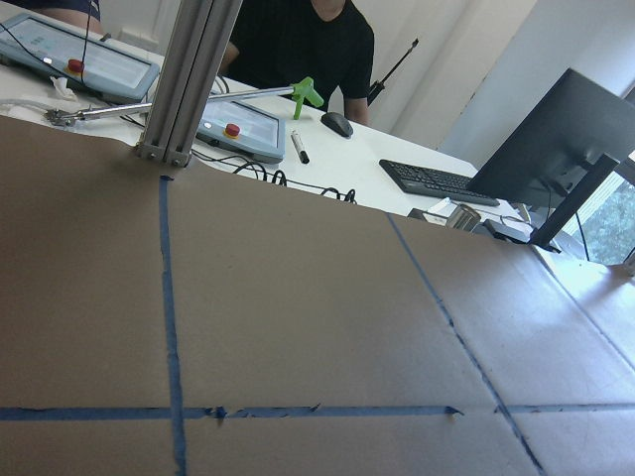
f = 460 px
(1) How far is the spot at pixel (x=564, y=287) from the metal post at pixel (x=185, y=78)?
Solution: Roughly 32.8 in
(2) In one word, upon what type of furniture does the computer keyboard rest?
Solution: Desk
(3) Of the spot at pixel (x=542, y=252) and the spot at pixel (x=15, y=41), which has the smaller depth?
Solution: The spot at pixel (x=15, y=41)
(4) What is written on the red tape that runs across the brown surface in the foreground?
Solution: The tape is blue, with no visible writing.
(5) Which one is deeper in the image, the spot at pixel (x=89, y=74) or the spot at pixel (x=430, y=405)?
Solution: The spot at pixel (x=89, y=74)
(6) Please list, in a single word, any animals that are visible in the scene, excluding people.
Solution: None
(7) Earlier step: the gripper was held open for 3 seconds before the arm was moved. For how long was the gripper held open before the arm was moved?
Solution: The gripper was held open for 3 seconds.
(8) How far is the metal post at pixel (x=185, y=78) from where the picture was taken?
Solution: Roughly 22.3 in
